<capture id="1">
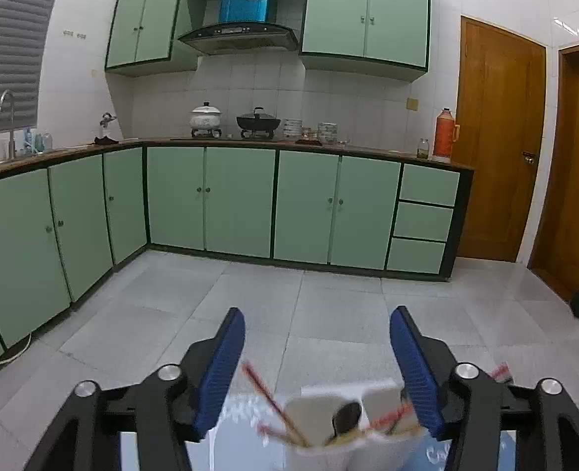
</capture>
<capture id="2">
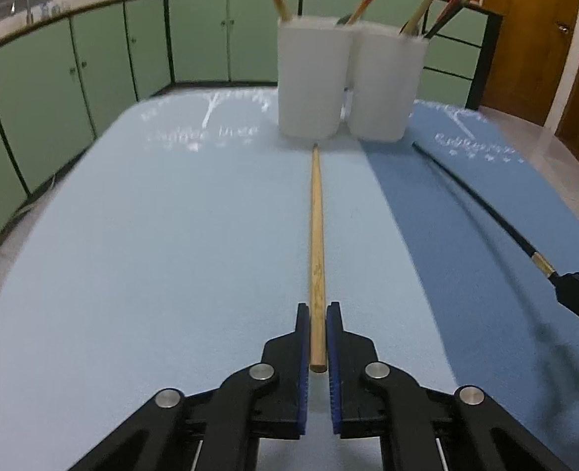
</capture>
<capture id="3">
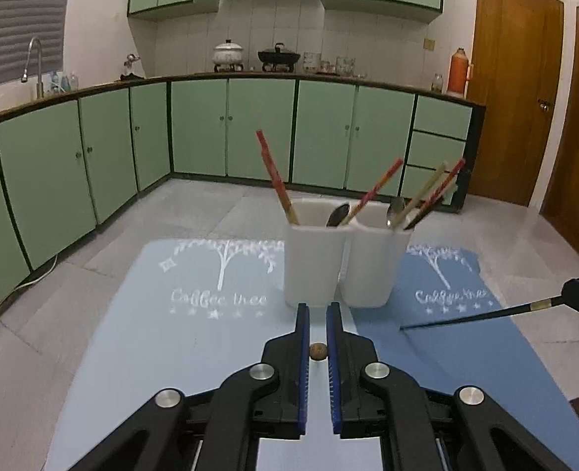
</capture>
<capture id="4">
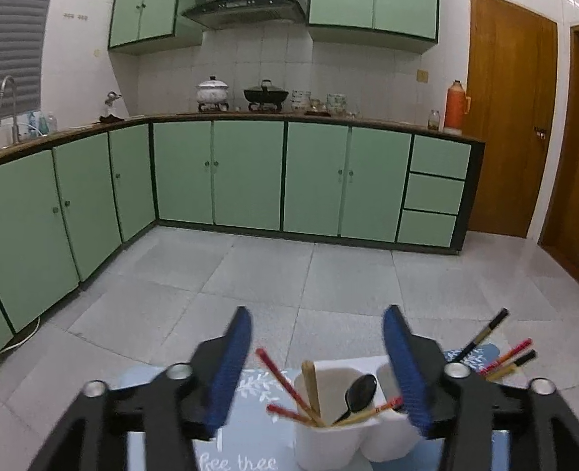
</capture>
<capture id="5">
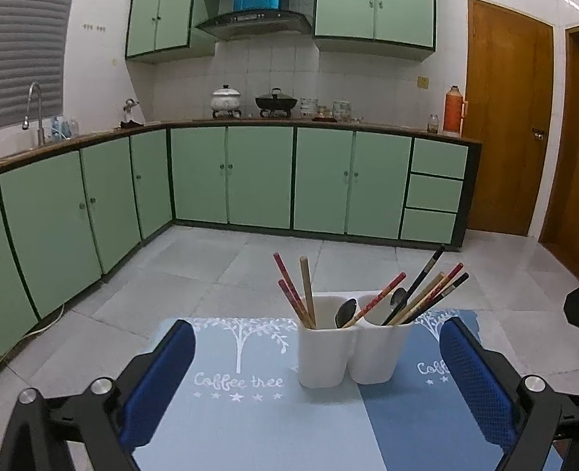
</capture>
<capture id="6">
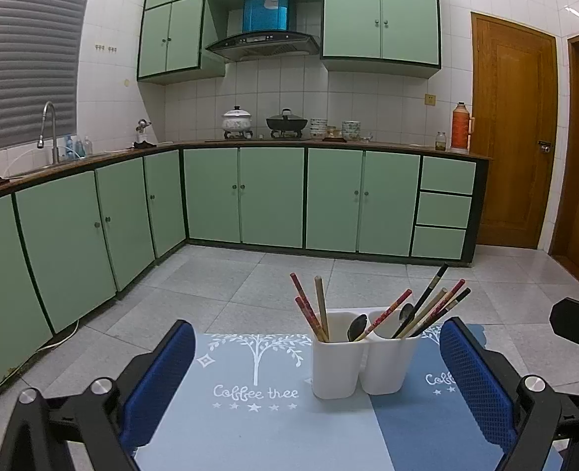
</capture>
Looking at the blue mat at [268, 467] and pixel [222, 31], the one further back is pixel [222, 31].
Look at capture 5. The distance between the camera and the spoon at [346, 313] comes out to 0.4 metres.
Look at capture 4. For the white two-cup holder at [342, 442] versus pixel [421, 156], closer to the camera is the white two-cup holder at [342, 442].
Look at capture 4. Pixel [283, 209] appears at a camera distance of 1.9 metres.
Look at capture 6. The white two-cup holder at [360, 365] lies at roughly 0.4 metres from the camera.
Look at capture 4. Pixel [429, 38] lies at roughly 1.4 metres from the camera.
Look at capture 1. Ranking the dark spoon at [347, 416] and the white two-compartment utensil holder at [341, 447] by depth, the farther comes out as the dark spoon.
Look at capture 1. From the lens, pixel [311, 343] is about 1.3 metres away.
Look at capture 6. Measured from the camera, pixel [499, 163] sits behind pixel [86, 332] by 0.8 metres.
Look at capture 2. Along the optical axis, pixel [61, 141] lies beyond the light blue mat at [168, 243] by 0.9 metres.
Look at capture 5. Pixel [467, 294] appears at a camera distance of 1.5 metres.
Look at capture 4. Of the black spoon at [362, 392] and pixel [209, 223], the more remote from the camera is pixel [209, 223].
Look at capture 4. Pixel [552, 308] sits 1.2 metres from the camera.
